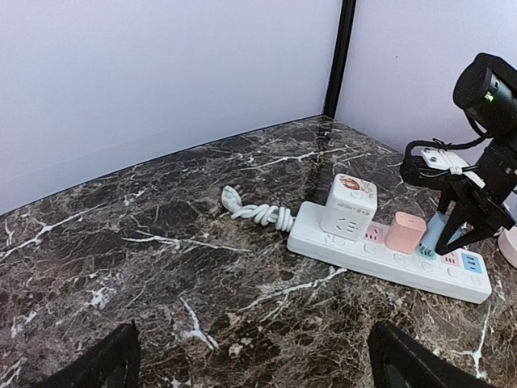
Gripper's trailing side when heading for the pink charger, camera view: left or right? left
If the image gets a direction arrow showing which way the pink charger must move to reach the gripper, does it point left or right? left
From the camera's view, is it false that the white power strip is to the left of the gripper? yes
